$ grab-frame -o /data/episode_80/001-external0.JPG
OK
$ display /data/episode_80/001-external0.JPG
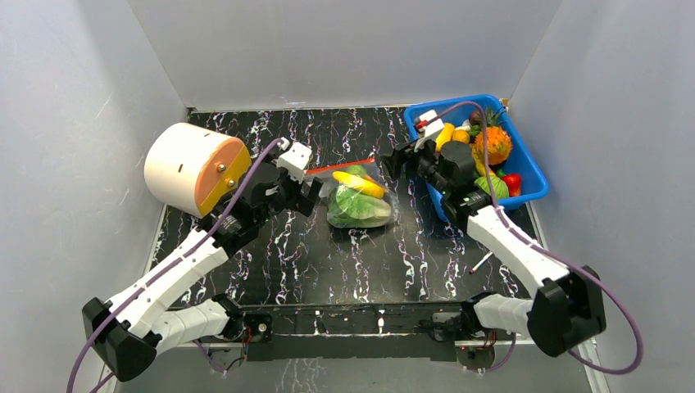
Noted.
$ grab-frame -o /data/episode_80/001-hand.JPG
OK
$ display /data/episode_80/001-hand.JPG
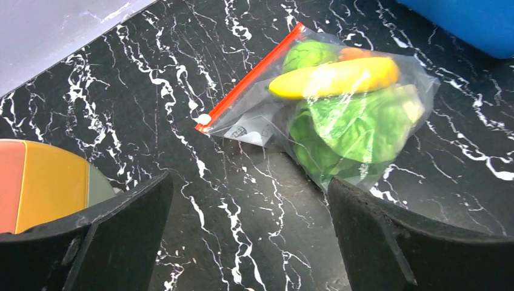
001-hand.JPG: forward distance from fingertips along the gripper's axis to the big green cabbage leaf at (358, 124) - 11.0 cm
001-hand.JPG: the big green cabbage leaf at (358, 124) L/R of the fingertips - right
